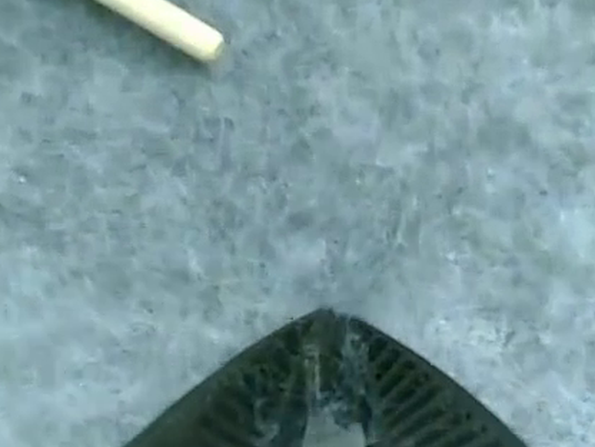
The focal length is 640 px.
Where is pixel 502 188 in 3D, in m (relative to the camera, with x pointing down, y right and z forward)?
(-0.006, 0.036, 0.110)

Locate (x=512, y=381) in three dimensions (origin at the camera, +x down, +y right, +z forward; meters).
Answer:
(0.029, 0.040, 0.117)

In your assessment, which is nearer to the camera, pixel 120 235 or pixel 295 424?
pixel 295 424

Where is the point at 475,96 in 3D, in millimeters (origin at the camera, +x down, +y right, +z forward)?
(-22, 30, 108)

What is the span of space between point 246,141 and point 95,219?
3.2 cm

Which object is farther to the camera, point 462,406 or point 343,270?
point 343,270

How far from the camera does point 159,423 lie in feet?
0.317

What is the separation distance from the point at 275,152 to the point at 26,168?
46 millimetres

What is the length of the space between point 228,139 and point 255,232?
0.69 inches

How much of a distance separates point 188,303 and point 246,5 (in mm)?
55

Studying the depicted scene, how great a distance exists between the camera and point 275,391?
103 mm

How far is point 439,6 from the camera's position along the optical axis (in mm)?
106

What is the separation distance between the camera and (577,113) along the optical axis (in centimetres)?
10.5

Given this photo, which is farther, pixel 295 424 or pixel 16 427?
pixel 16 427

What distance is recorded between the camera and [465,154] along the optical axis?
0.110 m

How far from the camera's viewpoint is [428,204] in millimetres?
113

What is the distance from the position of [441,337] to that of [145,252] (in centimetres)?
5.7

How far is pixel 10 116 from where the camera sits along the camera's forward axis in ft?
0.405

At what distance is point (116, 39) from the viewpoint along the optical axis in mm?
117

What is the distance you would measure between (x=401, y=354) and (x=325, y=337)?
0.014 m

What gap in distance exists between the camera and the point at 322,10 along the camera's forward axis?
10.9cm
